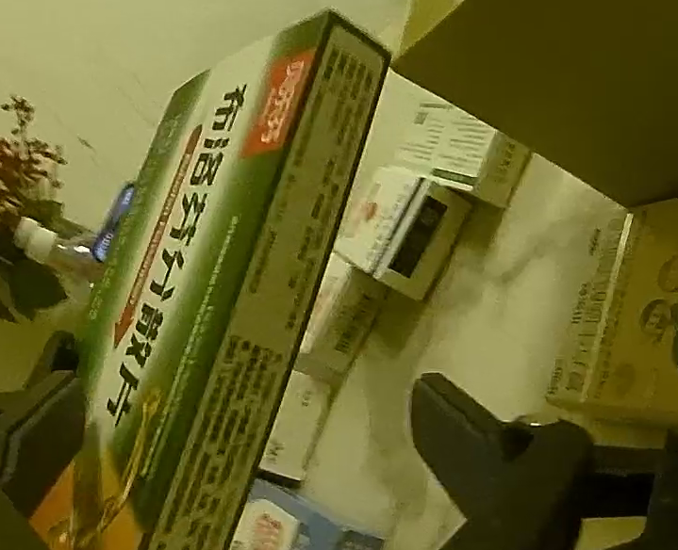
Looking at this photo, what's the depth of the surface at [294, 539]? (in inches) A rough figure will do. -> 13 in
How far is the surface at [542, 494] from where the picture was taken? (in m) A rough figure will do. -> 0.08 m
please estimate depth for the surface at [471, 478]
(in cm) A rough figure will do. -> 11 cm
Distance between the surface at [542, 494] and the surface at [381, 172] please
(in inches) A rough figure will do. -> 14 in
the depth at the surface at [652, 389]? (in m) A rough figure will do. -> 0.19 m
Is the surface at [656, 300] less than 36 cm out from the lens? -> yes
